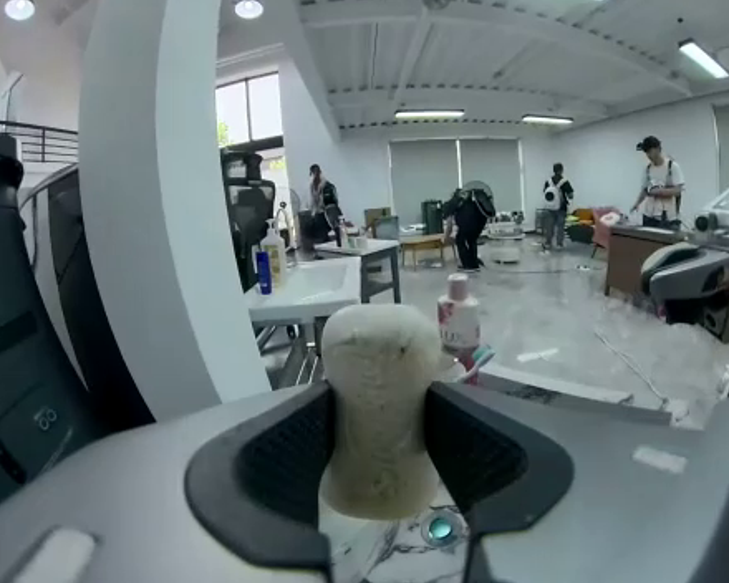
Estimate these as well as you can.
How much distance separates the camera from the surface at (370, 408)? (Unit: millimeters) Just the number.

92

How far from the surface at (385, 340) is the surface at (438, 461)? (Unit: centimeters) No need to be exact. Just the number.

5

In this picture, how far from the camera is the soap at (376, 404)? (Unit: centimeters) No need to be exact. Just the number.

9

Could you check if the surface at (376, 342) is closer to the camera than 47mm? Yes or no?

No

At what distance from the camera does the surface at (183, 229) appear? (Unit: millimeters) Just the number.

370

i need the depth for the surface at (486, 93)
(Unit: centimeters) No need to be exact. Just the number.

310

